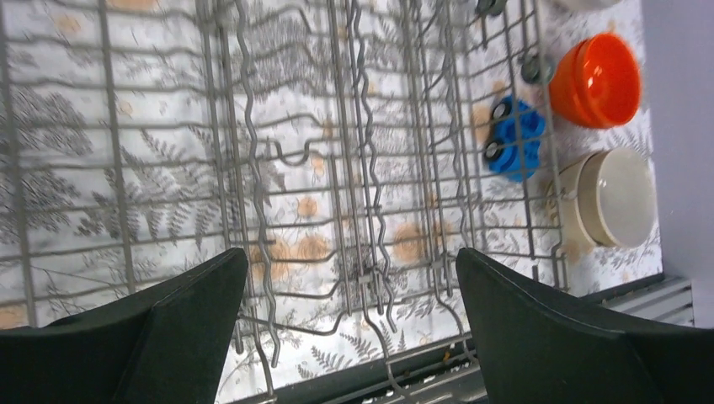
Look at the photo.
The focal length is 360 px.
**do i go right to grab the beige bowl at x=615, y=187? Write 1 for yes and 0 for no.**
1

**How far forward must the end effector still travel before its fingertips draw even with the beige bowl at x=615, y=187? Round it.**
About 19 cm

